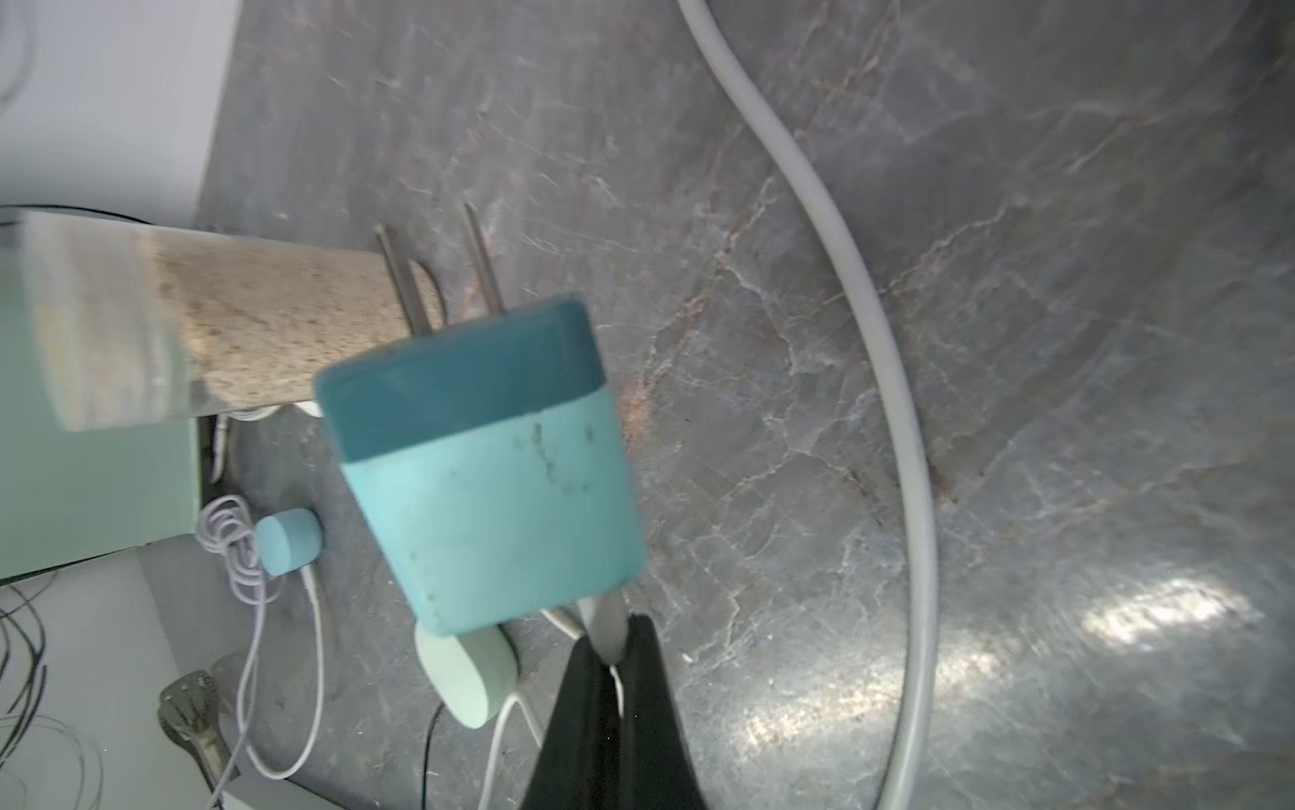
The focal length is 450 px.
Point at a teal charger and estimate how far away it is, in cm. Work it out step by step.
Position in the image: (474, 428)
Edge pixels: (445, 330), (527, 614)
Size in pixels = sqrt((527 - 445)^2 + (614 - 330)^2) = 296 px
Actual size ≈ 4.1 cm
Depth = focal length * actual size / size in pixels = 450 * 4.1 / 296 = 6.2 cm
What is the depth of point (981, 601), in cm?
13.2
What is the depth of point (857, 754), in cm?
14.7
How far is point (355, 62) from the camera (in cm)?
30.4
